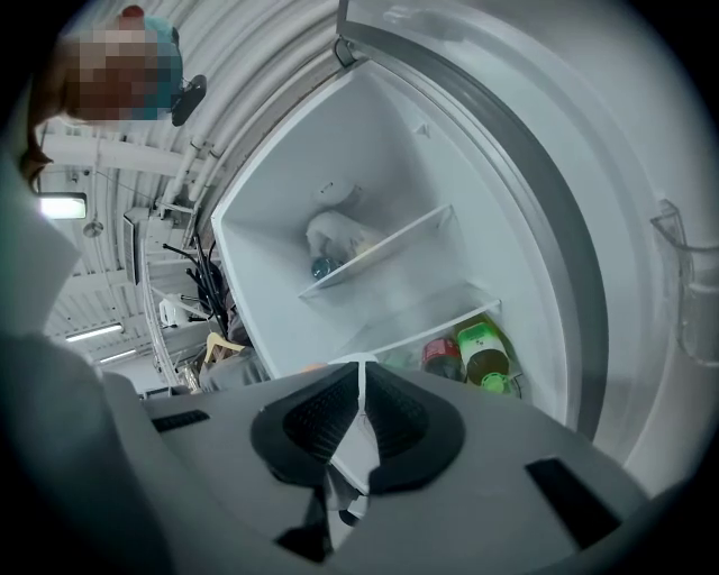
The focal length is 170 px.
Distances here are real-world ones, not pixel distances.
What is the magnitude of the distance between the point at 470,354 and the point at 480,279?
17.4cm

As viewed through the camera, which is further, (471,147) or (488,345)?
(488,345)

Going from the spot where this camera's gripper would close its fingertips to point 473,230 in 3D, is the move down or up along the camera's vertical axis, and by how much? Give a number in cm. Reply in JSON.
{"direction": "up", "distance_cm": 14.5}

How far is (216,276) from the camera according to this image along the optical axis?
64.6 cm

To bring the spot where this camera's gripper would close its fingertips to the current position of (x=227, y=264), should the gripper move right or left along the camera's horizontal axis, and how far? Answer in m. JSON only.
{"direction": "left", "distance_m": 0.277}

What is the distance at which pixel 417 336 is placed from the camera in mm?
328

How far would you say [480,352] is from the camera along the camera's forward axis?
27.5 cm

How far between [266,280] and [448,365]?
1.472 ft

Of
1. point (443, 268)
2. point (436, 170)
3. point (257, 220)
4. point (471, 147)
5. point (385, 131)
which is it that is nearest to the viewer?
point (471, 147)

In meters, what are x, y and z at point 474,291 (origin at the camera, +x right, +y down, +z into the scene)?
(0.328, 0.019, 0.438)

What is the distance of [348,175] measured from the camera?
0.389 m

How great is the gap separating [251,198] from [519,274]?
48.7cm

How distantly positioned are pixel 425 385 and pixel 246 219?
46.6 centimetres

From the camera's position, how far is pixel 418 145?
0.790 feet

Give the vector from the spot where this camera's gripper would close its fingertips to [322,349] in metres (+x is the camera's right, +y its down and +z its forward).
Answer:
(-0.091, 0.115, 0.313)

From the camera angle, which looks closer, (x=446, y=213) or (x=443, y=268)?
(x=446, y=213)

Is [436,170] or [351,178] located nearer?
[436,170]

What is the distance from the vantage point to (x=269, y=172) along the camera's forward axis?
273 mm

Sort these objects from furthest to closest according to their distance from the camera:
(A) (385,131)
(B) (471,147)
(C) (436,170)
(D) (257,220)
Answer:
(D) (257,220) → (A) (385,131) → (C) (436,170) → (B) (471,147)

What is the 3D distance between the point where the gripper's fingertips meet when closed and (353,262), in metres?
0.276

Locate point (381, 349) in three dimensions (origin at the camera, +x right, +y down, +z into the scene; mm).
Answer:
(45, 142, 358)

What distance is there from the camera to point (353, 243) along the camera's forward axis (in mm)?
513

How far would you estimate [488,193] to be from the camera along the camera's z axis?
14.7cm

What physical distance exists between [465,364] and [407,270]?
0.379 m

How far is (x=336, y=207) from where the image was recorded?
1.610 feet

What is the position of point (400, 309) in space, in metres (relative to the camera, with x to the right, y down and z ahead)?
(0.149, 0.092, 0.629)

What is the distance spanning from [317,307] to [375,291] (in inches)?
10.11
